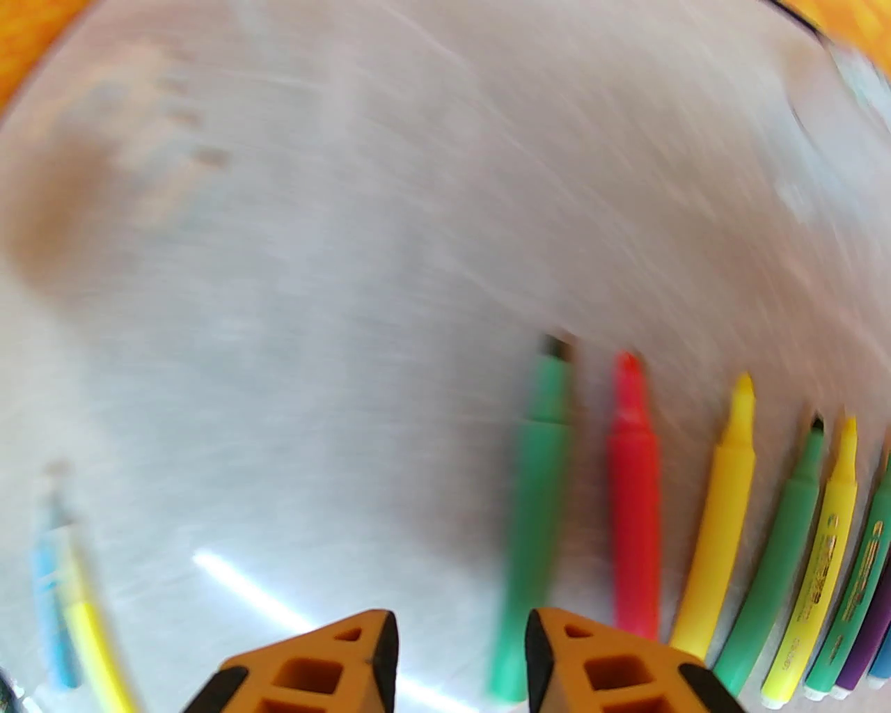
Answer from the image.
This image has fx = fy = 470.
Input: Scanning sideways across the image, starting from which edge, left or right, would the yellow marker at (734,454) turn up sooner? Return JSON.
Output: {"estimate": "right"}
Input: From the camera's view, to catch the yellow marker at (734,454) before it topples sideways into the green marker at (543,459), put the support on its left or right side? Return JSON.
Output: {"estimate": "left"}
